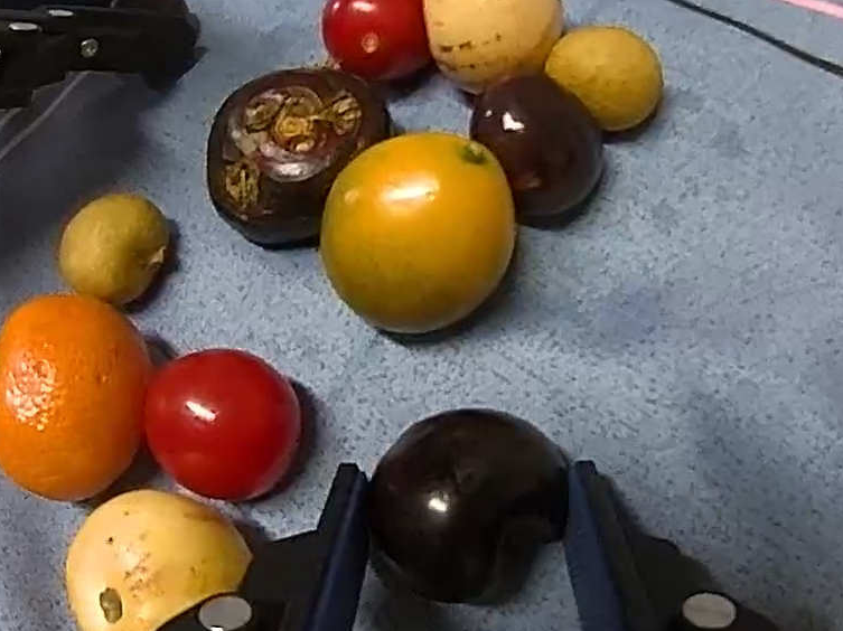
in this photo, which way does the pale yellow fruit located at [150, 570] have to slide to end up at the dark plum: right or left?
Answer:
Right
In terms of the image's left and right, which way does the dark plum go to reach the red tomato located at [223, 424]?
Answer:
Left
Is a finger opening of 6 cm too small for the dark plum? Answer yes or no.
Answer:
No
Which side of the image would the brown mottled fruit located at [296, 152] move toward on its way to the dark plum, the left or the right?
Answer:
Right
